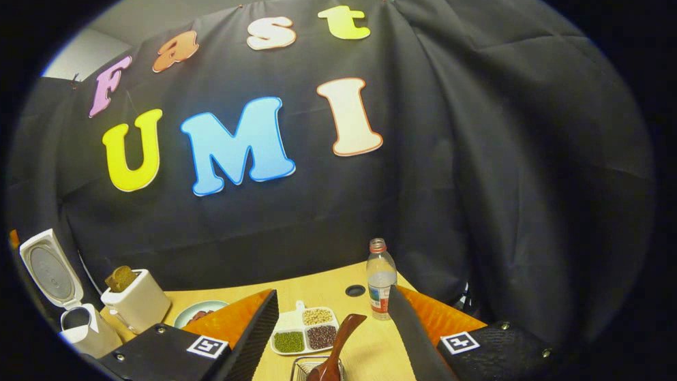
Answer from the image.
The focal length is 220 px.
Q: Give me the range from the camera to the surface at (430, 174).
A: Around 65.7 cm.
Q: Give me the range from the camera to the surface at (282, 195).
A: Around 64.7 cm.
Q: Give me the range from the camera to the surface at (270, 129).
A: Around 62.5 cm.
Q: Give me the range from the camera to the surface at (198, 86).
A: Around 55.0 cm.
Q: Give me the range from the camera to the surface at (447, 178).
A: Around 63.4 cm.
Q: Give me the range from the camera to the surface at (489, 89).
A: Around 47.4 cm.
